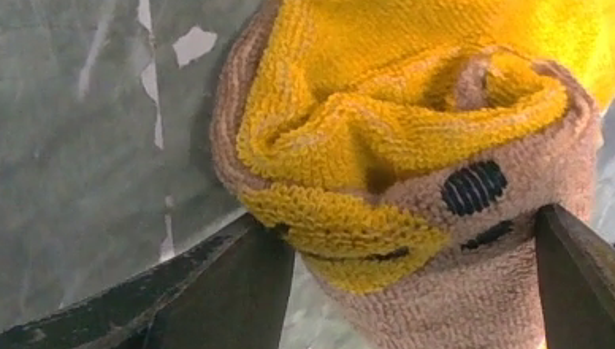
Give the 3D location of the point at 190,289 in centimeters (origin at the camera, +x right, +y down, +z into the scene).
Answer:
(-1.5, 1.6, 9.9)

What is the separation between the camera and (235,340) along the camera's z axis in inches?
4.47

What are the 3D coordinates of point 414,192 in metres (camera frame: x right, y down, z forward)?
(0.020, 0.003, 0.129)

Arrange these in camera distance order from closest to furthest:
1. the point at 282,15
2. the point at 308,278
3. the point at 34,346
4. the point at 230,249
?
the point at 34,346
the point at 230,249
the point at 282,15
the point at 308,278

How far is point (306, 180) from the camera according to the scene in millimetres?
133

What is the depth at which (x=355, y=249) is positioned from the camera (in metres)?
0.135

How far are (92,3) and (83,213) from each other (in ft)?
0.133

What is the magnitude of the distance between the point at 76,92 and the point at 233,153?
29 mm

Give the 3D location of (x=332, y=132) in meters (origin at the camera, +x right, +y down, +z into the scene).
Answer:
(0.005, -0.008, 0.131)

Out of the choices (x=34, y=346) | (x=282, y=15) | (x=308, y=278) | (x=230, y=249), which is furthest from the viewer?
(x=308, y=278)

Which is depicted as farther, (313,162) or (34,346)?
(313,162)

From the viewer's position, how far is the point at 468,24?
140mm

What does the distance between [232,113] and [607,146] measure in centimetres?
18.6

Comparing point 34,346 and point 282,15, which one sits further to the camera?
point 282,15

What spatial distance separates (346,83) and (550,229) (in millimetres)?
51

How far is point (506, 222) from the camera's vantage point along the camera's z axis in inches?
5.34

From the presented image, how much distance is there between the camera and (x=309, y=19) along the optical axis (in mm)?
138

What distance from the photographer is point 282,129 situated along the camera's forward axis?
13.6 cm

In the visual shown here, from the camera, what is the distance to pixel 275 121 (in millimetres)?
135

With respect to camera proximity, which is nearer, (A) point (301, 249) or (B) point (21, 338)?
(B) point (21, 338)

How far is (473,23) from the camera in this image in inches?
5.50

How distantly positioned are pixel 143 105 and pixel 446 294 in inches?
2.85

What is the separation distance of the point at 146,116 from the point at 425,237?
59 millimetres
